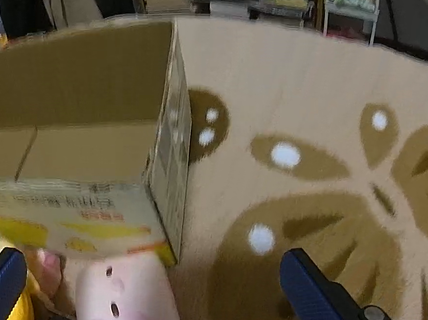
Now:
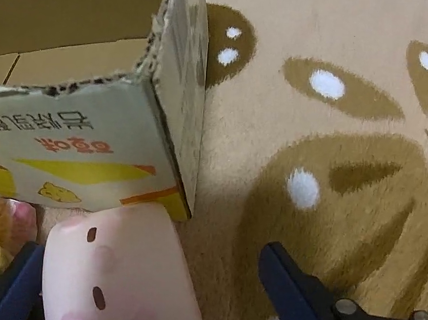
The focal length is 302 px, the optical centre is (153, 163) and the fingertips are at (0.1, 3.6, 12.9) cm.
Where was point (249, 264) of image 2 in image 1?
[219, 295]
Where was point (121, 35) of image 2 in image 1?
[122, 121]
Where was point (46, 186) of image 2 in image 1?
[73, 240]
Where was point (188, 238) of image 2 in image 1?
[174, 277]
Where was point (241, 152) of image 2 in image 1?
[214, 213]
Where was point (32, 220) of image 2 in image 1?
[57, 266]
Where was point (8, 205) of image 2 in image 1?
[39, 254]
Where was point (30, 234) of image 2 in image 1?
[56, 275]
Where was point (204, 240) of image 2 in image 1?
[186, 278]
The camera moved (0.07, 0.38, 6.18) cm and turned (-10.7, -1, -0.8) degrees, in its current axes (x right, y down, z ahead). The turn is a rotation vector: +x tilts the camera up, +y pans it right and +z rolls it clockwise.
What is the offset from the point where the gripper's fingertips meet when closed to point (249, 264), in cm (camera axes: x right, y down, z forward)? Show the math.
Same point in image 1: (219, 295)
Lens distortion: too large to triangulate
Depth by eye ~ 13.8 cm
Right of the camera ~ 4.7 cm
Down from the camera ~ 5.0 cm
From the fingertips = (right, down, depth) - fingertips = (4.7, 5.0, 13.8) - (0.1, 3.6, 12.9) = (4.6, 1.4, 0.9) cm
If I closed now, would that point be between the fingertips? maybe
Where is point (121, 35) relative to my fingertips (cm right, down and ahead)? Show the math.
Same point in image 1: (122, 121)
Lens distortion: too large to triangulate
Depth by eye ~ 22.4 cm
Right of the camera ~ -2.6 cm
Down from the camera ~ -10.2 cm
From the fingertips = (right, down, depth) - fingertips = (-2.6, -10.2, 22.4) - (0.1, 3.6, 12.9) = (-2.7, -13.8, 9.5) cm
If I closed now, would that point be between the fingertips? no
